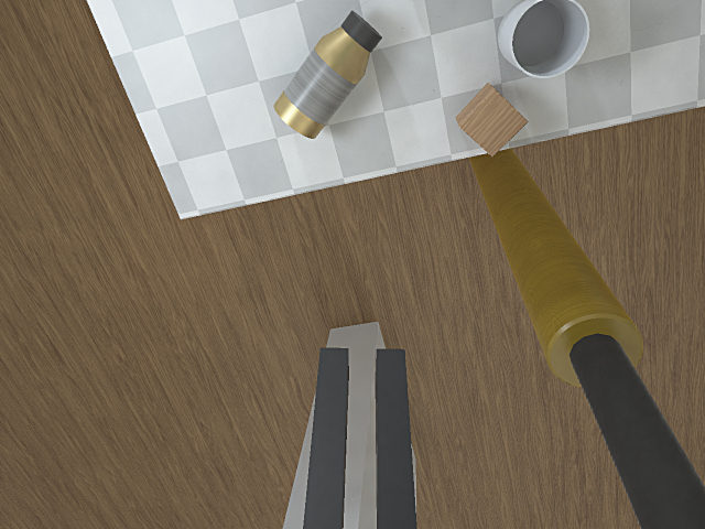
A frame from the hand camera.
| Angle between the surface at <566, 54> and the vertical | 1 degree |
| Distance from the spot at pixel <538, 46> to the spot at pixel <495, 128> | 7 cm |
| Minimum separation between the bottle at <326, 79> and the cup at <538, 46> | 9 cm |
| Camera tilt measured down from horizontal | 62 degrees |
